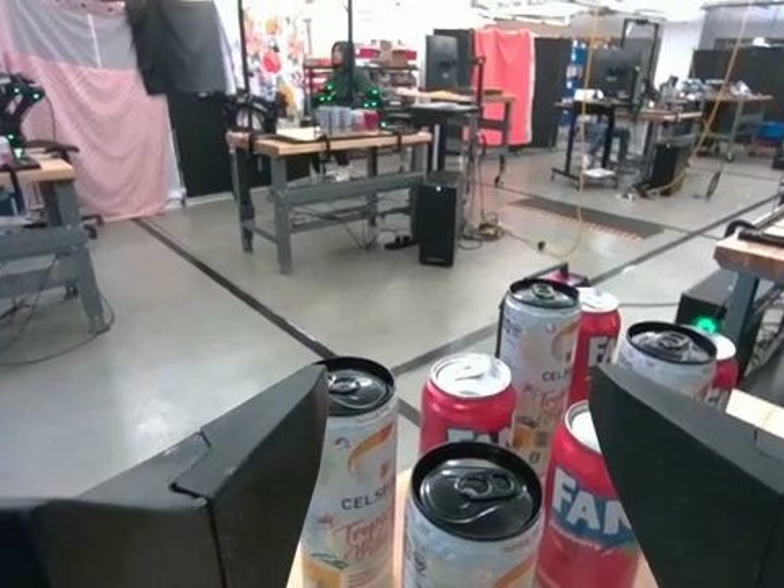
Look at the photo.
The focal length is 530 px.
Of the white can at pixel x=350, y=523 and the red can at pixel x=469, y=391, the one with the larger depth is the red can.
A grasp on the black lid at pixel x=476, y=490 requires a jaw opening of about 0.05 m.
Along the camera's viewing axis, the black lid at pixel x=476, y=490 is 0.21 m out.
